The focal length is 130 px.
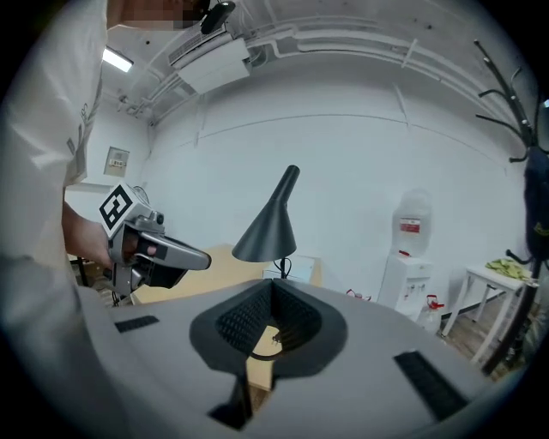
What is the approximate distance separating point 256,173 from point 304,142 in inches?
22.52

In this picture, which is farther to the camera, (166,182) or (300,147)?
(166,182)

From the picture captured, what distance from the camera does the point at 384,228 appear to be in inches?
36.58

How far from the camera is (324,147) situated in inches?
42.43

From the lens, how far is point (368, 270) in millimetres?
968

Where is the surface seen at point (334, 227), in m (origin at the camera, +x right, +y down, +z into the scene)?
(0.515, 0.085, 1.065)

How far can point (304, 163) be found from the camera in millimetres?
1134

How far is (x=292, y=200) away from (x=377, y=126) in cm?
114.4

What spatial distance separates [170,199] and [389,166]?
282.4 cm

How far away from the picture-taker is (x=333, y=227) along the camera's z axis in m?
1.07

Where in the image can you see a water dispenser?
[410,258]

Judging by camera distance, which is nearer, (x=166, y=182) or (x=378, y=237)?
(x=378, y=237)

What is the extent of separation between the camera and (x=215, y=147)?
4.748 ft

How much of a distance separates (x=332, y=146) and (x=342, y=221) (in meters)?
0.70

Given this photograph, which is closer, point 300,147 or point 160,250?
point 160,250

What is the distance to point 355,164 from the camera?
3.283 ft

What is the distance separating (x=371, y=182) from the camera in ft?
3.16

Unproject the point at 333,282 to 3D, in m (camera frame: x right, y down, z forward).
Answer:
(0.538, 0.595, 1.062)
